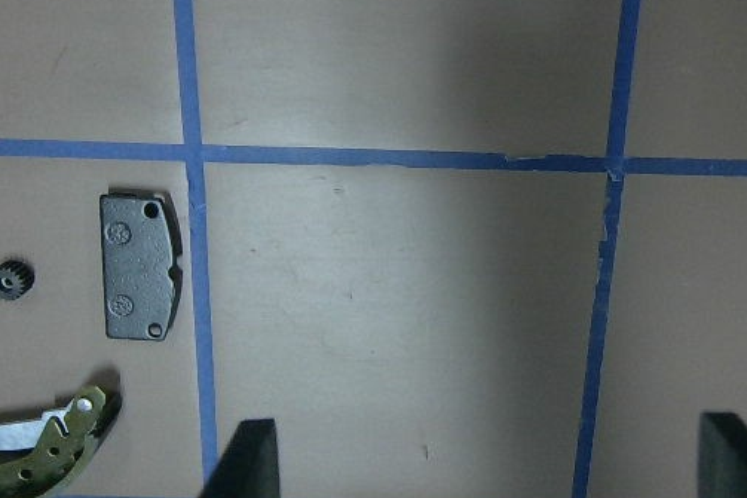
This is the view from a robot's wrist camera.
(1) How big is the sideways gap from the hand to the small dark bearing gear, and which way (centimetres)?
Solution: Left: 26.2 centimetres.
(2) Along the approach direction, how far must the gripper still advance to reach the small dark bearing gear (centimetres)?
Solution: 23.9 centimetres.
